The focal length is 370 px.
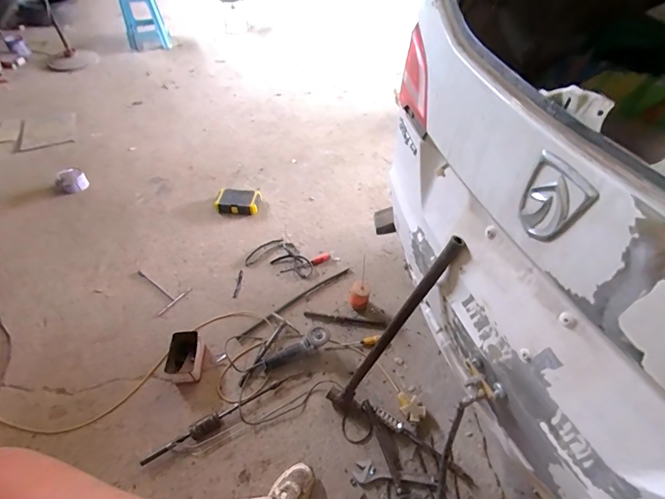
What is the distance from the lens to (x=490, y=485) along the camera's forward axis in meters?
1.245

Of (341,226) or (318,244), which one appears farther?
(341,226)

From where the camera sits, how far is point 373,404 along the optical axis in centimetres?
140.0

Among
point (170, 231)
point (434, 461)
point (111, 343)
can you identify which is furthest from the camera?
point (170, 231)

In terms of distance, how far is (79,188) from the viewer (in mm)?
2215

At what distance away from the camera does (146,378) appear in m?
1.464

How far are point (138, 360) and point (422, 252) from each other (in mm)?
1254

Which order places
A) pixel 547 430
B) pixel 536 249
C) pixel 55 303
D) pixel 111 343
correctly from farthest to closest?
pixel 55 303 > pixel 111 343 > pixel 547 430 > pixel 536 249

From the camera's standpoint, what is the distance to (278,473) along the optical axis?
124.3 centimetres

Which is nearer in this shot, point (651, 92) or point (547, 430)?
point (547, 430)

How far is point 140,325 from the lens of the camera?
64.14 inches

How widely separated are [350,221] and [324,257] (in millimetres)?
453

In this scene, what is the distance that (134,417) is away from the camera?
4.531 ft

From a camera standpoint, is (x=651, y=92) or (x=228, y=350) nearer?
(x=651, y=92)

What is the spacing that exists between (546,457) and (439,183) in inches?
24.64

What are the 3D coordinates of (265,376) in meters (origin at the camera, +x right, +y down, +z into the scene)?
(-0.268, 0.505, 1.452)

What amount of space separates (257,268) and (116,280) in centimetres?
67.6

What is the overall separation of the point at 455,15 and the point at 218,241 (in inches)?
61.63

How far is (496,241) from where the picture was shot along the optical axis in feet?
2.516

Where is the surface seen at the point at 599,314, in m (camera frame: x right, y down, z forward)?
(0.372, 0.090, 0.508)

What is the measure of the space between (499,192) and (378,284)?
121.1cm

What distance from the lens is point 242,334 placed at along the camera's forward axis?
157.9 cm

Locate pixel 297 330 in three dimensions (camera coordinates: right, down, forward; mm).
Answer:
(-150, 351, 1591)
